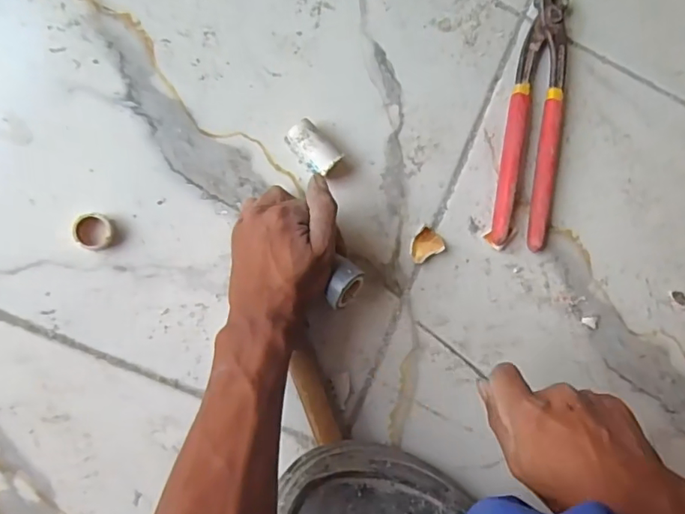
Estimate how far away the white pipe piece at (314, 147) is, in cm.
41.5
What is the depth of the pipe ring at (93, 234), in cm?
39.1
